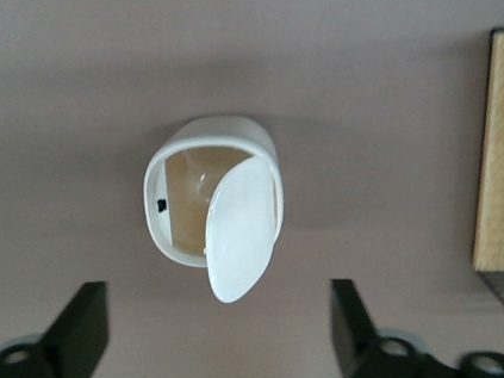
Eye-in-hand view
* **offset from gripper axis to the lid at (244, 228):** 0.002 m right, 0.079 m down.
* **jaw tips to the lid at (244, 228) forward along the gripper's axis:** 0.272 m.
